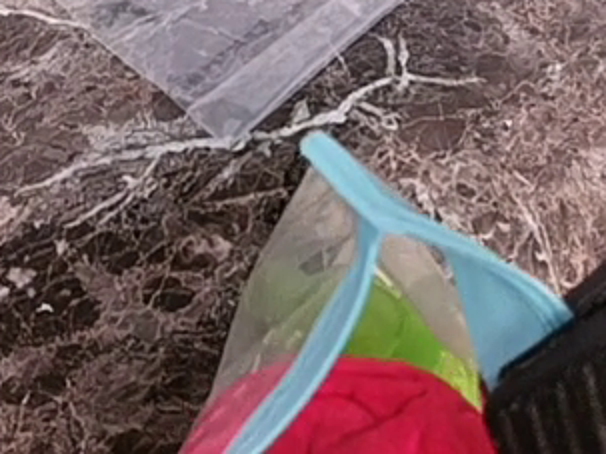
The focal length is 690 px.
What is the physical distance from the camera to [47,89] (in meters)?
0.282

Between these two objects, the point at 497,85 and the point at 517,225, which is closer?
the point at 517,225

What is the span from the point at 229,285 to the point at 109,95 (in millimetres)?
99

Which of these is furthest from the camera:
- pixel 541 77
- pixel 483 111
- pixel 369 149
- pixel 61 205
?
pixel 541 77

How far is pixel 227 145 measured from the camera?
29.2 cm

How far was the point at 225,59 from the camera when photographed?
30.8 cm

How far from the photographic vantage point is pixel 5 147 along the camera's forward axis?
26.7 cm

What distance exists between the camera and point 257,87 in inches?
11.99

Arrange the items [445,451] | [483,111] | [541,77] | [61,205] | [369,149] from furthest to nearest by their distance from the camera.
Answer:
[541,77] → [483,111] → [369,149] → [61,205] → [445,451]

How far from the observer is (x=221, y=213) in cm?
28.0

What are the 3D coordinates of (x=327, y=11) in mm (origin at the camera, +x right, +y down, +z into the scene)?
(11, -108, 332)

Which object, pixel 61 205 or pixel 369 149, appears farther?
pixel 369 149

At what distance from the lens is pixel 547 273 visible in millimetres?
307

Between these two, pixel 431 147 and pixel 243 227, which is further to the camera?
pixel 431 147

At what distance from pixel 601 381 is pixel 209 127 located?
0.790 ft

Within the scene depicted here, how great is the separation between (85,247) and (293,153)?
0.099 meters

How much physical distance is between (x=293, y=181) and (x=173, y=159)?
0.052 metres

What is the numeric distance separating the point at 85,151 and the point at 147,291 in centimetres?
6.6

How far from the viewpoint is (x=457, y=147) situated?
322 millimetres

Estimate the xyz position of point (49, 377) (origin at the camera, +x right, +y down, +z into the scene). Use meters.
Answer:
(-0.094, 0.055, 0.237)

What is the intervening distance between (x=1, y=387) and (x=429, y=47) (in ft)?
0.845

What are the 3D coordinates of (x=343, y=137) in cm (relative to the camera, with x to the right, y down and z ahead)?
(1.8, -4.1, 30.8)

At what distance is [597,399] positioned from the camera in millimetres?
67
